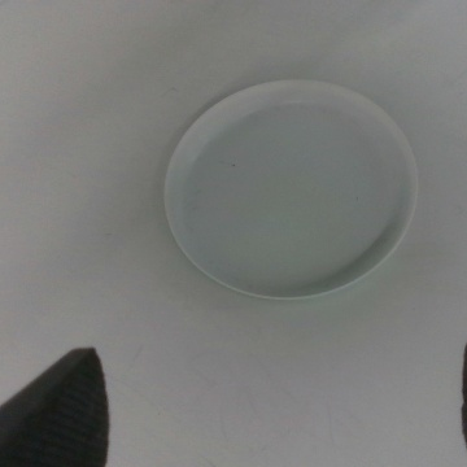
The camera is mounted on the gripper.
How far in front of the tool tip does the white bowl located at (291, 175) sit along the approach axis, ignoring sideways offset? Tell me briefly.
About 34.7 cm.
